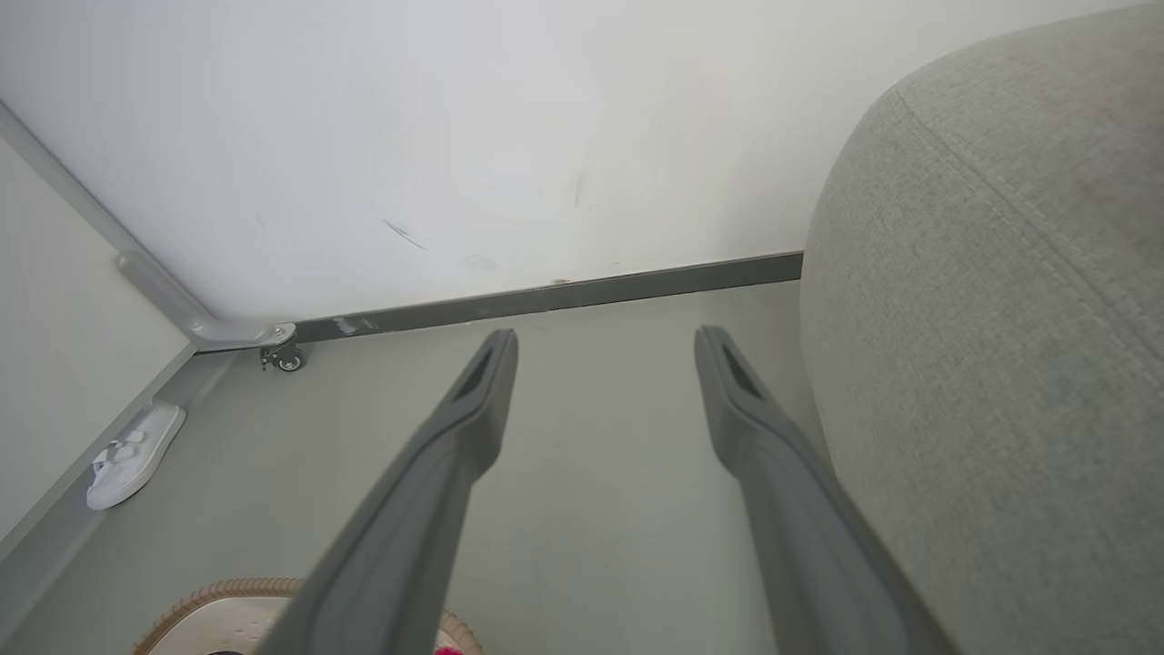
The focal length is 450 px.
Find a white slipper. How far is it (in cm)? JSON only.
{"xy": [134, 456], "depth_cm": 64.2}
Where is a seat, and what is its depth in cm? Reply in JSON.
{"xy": [999, 319], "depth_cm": 14.6}
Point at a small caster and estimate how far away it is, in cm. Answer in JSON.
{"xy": [286, 357], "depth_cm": 73.1}
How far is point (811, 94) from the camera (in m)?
0.44
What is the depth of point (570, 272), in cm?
63.2
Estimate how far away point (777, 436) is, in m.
0.08
